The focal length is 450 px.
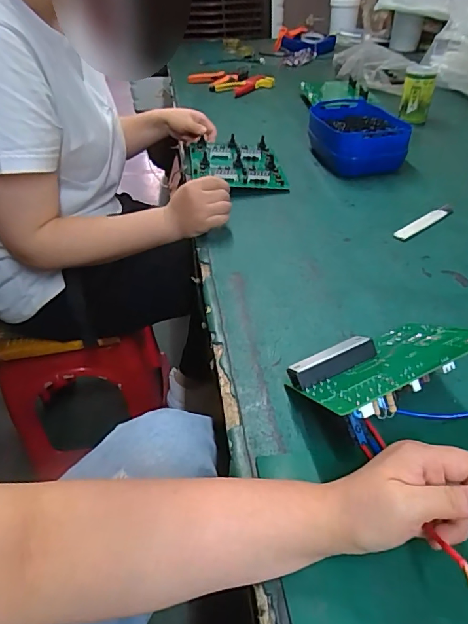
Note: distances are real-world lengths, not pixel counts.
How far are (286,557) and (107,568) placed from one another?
0.116m

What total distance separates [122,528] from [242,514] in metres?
0.079

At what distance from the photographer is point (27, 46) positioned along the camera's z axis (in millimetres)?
561

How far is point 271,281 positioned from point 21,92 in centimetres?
39.2

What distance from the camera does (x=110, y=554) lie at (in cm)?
28.9

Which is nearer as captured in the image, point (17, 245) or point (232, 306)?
point (232, 306)

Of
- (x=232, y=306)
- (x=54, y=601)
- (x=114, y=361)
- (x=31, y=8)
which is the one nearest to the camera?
(x=54, y=601)

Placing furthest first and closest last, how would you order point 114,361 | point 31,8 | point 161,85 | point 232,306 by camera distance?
point 161,85
point 114,361
point 31,8
point 232,306

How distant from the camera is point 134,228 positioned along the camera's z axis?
663 millimetres

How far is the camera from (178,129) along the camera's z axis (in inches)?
35.69

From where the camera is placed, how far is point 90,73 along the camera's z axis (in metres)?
0.746

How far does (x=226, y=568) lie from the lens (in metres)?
0.299

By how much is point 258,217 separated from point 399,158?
31.6cm

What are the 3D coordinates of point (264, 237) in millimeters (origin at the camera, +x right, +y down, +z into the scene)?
(48, -114, 674)

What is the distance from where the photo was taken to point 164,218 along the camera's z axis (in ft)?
2.174

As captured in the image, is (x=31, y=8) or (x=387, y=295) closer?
(x=387, y=295)

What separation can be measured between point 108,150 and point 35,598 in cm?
65.4

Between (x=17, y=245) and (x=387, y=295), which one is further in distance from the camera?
(x=17, y=245)

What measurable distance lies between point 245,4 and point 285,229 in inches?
69.10

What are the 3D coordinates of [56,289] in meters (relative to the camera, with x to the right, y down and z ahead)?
(-0.290, -0.037, 0.745)

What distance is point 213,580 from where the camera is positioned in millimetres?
302

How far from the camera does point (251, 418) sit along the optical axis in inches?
16.73

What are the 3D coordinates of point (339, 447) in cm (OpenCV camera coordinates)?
(9.4, 12.0, 39.3)
